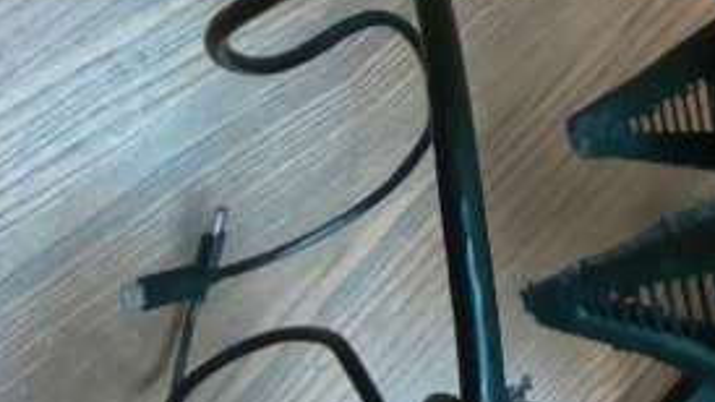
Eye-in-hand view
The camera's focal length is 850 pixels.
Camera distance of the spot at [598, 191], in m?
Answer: 0.513
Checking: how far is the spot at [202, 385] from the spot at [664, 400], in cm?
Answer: 27.9
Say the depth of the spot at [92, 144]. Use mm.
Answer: 447
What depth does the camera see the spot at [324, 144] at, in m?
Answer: 0.474
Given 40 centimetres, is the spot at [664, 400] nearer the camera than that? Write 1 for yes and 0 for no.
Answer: 0
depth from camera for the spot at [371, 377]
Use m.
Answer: 0.480
